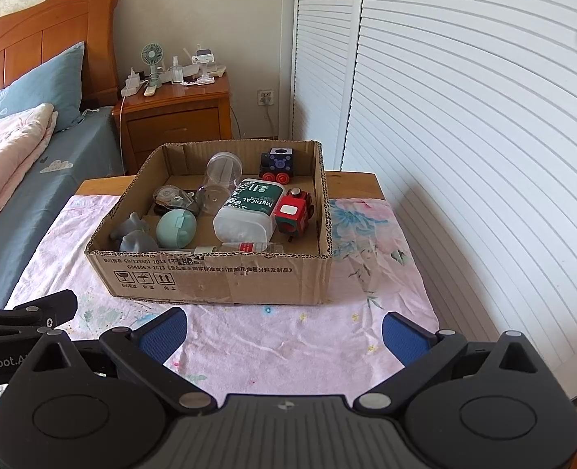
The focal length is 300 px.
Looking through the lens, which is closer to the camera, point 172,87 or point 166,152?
point 166,152

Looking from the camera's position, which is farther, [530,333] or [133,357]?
[530,333]

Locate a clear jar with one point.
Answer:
[218, 179]

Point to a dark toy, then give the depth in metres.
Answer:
(279, 163), 0.440 metres

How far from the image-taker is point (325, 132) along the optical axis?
1.064 meters

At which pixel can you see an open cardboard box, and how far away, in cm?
(218,278), 28.2 cm

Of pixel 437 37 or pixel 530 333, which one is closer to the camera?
pixel 530 333

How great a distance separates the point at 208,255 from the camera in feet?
0.860

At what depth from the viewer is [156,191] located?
1.329 ft

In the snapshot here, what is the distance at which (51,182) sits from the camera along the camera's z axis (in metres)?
0.661

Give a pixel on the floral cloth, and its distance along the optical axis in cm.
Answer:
(255, 341), 28.7 cm

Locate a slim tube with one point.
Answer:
(240, 247)

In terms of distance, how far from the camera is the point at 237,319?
305mm

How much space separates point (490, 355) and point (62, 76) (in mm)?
1409

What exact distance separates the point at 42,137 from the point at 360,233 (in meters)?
1.112

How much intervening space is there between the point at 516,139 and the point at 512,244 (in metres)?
0.135

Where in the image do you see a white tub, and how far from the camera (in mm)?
[249,211], 338 mm

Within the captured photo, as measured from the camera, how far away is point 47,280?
32.4 centimetres

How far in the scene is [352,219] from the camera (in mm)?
420

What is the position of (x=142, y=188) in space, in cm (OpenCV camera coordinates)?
(-20.4, -6.5, 39.0)

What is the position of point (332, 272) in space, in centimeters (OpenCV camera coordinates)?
(5.1, 4.4, 35.2)

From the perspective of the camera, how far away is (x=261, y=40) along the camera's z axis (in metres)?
1.271

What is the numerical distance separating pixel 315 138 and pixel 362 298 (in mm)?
987
